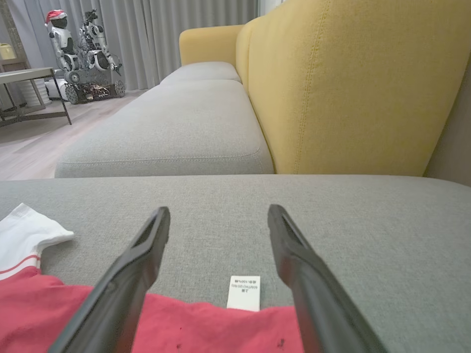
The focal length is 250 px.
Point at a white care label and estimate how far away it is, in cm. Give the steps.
Location: (244, 293)
Edge pixels: (228, 292), (260, 293)
Apparent size = √((260 - 228)² + (293 - 292)²) = 32 px
Physical size ≈ 2.6 cm
Depth = focal length × physical size / apparent size = 250 × 2.6 / 32 = 20.3 cm
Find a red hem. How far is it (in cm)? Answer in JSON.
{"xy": [204, 328], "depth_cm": 17.7}
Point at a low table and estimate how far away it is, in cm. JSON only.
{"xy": [1, 80], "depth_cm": 167.0}
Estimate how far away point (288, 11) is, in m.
0.543
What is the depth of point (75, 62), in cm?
307.1
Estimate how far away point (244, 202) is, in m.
0.321
